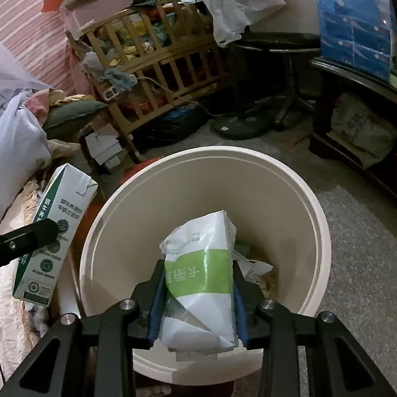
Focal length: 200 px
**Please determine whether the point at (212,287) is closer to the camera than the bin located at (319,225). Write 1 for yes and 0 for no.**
1

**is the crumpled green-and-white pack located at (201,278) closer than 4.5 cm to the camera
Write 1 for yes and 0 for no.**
0

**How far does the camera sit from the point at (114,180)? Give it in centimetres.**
104.4

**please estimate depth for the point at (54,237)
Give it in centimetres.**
11.8

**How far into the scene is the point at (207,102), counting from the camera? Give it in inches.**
43.2

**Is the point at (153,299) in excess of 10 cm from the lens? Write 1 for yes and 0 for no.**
0

